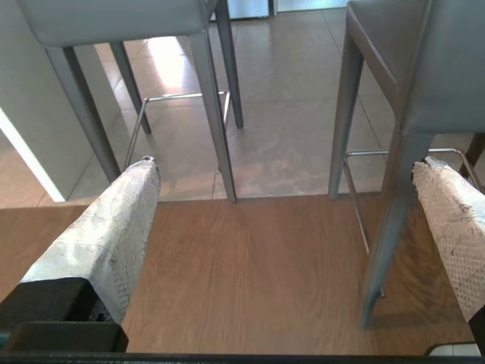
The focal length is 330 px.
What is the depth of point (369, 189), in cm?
103.9
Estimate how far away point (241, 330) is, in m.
0.757
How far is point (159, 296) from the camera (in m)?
0.827
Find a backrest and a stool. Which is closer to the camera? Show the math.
Backrest: pixel (68, 21), depth ≈ 65.0 cm
Stool: pixel (474, 59), depth ≈ 32.3 cm
Comparison: 32.3 < 65.0
Closer: stool
